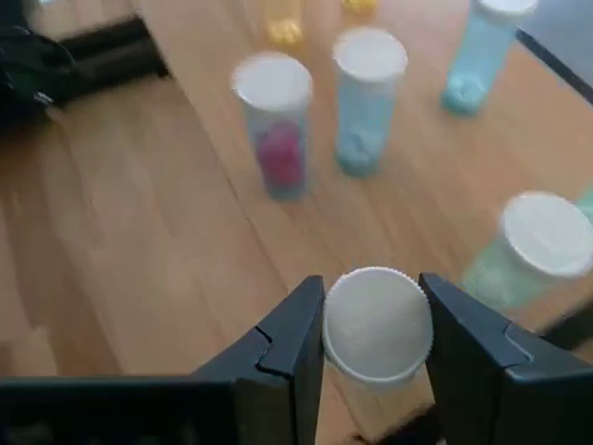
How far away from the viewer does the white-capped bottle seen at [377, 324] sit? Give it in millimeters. approximately 90 mm
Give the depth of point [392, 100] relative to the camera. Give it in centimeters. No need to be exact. approximately 16 cm
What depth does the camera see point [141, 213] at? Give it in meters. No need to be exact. approximately 0.36 m
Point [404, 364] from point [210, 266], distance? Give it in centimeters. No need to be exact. approximately 26 cm
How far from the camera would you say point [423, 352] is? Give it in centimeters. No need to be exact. approximately 9 cm
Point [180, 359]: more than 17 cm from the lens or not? yes
